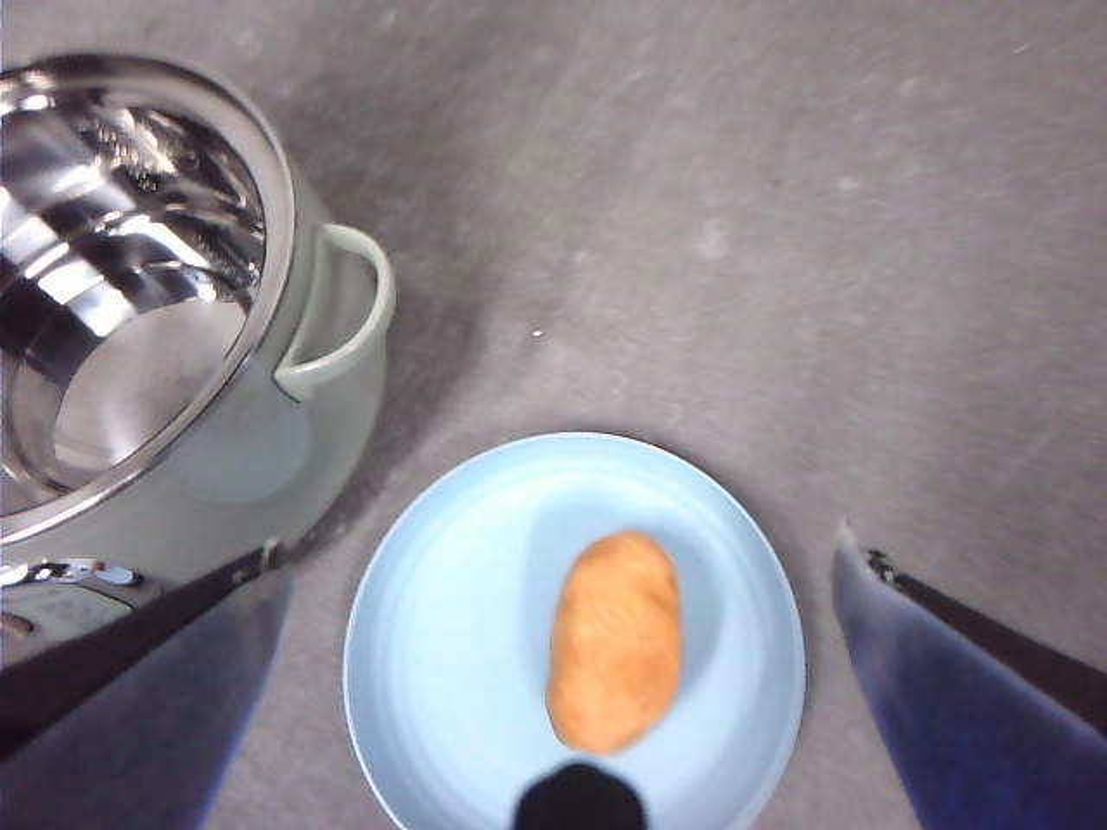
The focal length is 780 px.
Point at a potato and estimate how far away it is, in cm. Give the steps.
Position in the image: (616, 623)
Edge pixels: (606, 752), (627, 531)
Size in the image = sqrt((627 - 606)^2 + (752 - 531)^2) = 222 px
Physical size ≈ 8.7 cm
Depth = focal length * physical size / size in the image = 780 * 8.7 / 222 = 30.6 cm
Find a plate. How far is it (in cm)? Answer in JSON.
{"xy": [447, 635], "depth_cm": 36.4}
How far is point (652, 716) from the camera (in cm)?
30.7
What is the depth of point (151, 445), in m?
0.275
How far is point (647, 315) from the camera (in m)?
0.434
